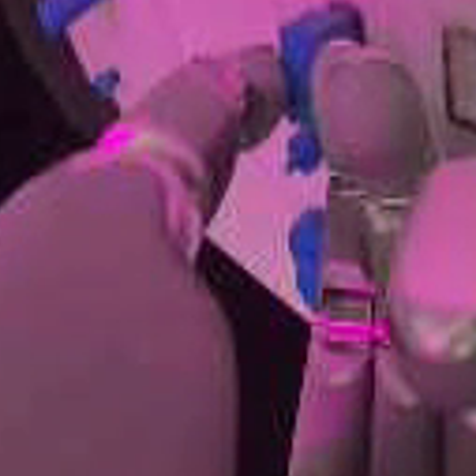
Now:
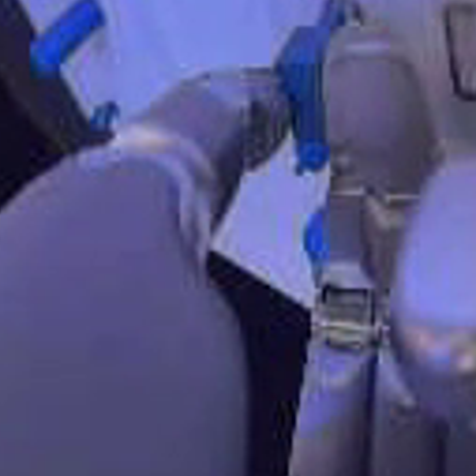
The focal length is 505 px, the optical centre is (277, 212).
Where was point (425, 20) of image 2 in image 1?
[424, 40]
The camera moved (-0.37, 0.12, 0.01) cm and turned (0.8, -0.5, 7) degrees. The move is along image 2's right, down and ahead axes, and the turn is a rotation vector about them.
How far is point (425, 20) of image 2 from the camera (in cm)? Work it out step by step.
Same point in image 1: (424, 40)
Lens distortion: too large to triangulate
Depth by eye ≈ 12.0 cm
